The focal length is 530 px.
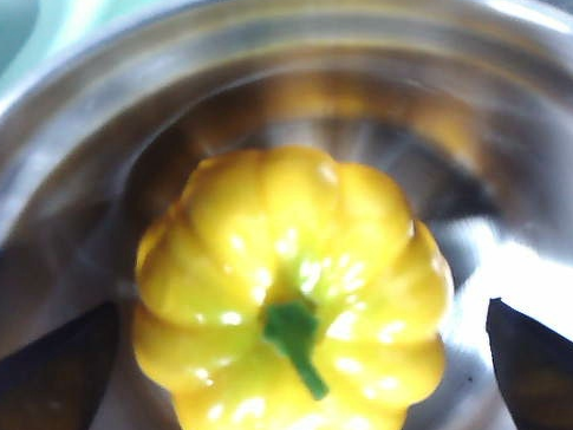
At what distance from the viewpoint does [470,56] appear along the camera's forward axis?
10.7 cm

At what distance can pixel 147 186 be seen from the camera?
0.136 m

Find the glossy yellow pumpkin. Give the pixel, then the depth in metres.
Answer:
(291, 367), 0.116 metres

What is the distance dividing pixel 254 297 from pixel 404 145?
0.066 m

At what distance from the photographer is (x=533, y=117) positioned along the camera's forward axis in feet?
0.397

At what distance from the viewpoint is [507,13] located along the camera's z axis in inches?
3.43

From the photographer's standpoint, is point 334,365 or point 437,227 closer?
point 334,365

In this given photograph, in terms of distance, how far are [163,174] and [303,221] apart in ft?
0.148

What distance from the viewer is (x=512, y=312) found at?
11.0 centimetres

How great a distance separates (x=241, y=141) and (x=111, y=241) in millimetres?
42

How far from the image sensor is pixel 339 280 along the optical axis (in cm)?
11.3

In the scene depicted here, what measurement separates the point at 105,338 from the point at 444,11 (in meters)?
0.094

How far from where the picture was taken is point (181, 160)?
137 mm

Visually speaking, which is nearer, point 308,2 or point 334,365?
point 308,2

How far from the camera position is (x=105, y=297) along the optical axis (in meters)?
0.138

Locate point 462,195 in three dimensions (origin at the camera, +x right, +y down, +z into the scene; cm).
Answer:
(5.2, -0.6, 15.6)

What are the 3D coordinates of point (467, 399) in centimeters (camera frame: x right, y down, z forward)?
(5.8, 5.9, 17.3)

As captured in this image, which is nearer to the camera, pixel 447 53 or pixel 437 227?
pixel 447 53
